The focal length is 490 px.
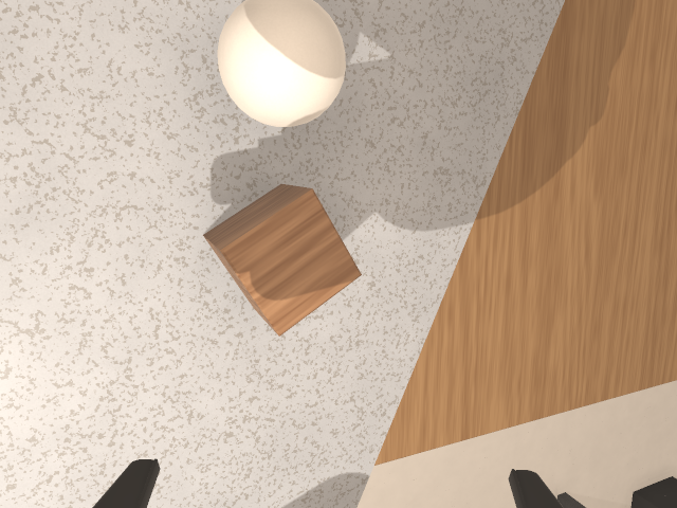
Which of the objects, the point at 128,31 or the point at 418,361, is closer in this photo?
the point at 128,31

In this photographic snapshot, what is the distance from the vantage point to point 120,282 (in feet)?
0.764

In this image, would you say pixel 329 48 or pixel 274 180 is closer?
pixel 329 48

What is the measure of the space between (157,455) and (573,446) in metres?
1.494

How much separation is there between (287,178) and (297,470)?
0.569 feet

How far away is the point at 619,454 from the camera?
1536 mm

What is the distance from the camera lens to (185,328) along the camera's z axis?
0.250 meters

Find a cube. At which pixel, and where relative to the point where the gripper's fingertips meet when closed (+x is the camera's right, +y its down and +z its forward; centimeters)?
(284,255), offset (-2.3, -5.6, 8.5)

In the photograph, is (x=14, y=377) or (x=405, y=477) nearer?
(x=14, y=377)

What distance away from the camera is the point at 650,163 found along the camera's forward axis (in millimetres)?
375

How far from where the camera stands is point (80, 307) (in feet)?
0.748

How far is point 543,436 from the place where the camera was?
1373mm

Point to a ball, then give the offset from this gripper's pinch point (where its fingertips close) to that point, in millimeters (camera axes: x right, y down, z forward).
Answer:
(281, 60), offset (-21, -133, 63)

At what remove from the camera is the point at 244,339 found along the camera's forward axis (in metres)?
0.264

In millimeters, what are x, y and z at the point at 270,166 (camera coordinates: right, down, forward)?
(-36, -45, 253)

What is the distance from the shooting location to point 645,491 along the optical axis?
1.599 m

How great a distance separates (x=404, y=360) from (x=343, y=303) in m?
0.061

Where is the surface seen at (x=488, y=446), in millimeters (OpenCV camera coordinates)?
(397, 510, 1290)

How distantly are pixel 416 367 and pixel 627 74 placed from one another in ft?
0.849
